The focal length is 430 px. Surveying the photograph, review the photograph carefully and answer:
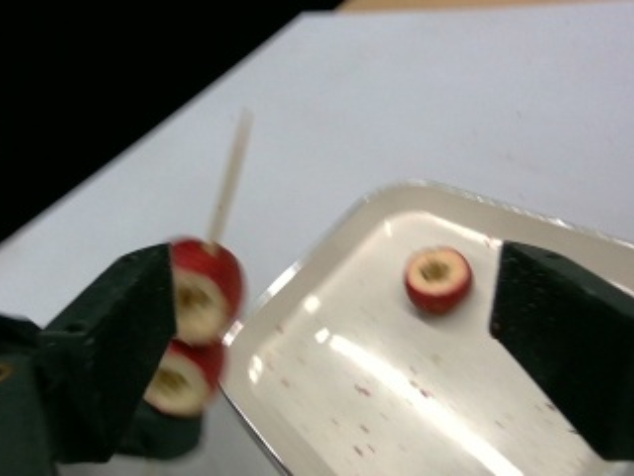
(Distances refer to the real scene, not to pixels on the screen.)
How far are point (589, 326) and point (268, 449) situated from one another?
134 mm

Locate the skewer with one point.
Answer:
(228, 179)

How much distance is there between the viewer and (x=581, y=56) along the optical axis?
290 millimetres

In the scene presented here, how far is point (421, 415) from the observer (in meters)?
0.170

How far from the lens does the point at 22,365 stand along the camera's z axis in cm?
5.9

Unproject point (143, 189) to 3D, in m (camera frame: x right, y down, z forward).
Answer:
(-0.166, -0.046, 0.401)

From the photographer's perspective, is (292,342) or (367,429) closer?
(367,429)

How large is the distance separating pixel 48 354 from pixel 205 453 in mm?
157

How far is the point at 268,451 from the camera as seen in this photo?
0.166 metres

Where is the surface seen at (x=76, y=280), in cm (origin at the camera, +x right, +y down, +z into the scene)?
(-19.5, 3.4, 33.6)

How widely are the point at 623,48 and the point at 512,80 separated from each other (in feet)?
0.208

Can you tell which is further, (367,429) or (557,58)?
(557,58)

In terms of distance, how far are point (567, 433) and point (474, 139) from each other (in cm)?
17.8

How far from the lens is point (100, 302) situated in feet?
0.227

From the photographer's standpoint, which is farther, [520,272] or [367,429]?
[367,429]

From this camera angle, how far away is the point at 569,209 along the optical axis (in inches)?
8.38

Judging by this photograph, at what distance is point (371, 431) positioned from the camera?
0.566ft

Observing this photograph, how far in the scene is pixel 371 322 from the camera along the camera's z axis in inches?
8.15
